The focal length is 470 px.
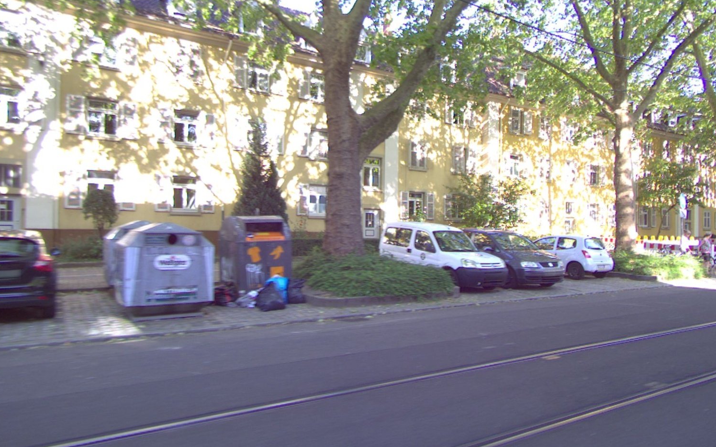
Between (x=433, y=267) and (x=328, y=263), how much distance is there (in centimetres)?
258

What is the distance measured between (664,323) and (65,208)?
20.0 metres

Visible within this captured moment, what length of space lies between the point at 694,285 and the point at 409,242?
8.67 meters

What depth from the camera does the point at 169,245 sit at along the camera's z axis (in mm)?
8008

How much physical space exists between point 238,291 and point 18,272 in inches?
154

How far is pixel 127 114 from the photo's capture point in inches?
777

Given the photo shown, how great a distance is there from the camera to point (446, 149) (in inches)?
1182

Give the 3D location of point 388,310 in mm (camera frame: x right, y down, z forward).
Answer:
(619, 1700, 9605)

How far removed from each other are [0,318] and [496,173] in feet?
94.9

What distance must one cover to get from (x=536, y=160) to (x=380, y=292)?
27.4 meters

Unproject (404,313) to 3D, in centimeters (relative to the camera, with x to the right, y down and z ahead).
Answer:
(87, 166, 903)

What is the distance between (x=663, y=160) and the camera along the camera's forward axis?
1490 inches

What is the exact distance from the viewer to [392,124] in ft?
45.8

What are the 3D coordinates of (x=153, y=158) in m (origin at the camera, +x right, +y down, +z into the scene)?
(-9.04, -2.75, 20.40)

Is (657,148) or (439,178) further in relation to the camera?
(657,148)

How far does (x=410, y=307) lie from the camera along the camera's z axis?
9958 mm

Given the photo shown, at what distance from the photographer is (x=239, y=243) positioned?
31.8ft

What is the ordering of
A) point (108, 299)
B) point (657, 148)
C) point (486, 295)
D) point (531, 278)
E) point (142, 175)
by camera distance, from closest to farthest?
point (108, 299), point (486, 295), point (531, 278), point (142, 175), point (657, 148)

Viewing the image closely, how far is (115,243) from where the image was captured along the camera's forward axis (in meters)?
8.37

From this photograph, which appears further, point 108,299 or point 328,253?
point 328,253

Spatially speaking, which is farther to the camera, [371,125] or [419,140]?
[419,140]

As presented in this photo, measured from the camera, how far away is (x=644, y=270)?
16.9 meters

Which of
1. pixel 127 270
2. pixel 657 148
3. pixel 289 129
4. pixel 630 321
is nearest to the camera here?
pixel 127 270
